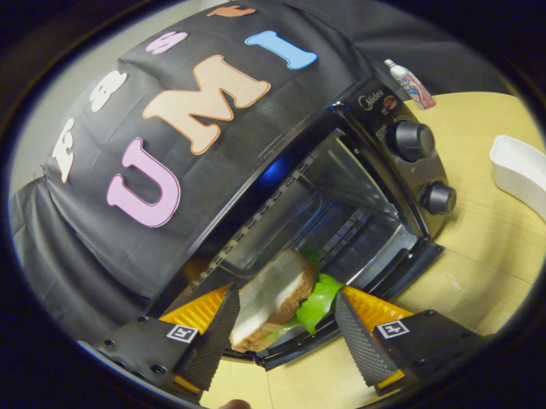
is the dropped door at pixel column 402, row 272 nearer to camera compared to the surface at column 248, row 122
yep
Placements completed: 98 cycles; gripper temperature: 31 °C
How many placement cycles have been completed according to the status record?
98 cycles
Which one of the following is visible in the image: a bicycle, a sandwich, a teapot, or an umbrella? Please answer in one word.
Sandwich
What distance separates the surface at column 273, row 284 from the camera? Measure in mm. No need to be exact.
The estimated depth of the surface at column 273, row 284 from the camera is 147 millimeters.
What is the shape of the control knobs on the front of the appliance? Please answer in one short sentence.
The control knobs are round.
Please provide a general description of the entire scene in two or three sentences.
A gripper with black and orange jaws is positioned near a piece of bread and a green leaf at the opening of a black toaster oven. The oven stands on a light wooden surface, with a pale bottle and a white container nearby. Colorful letters are arranged on dark material beside the oven.
Find the distance between the surface at column 392, row 134 and the camera. Measure in mm. No need to be exact.
The depth of the surface at column 392, row 134 is 97 millimeters.
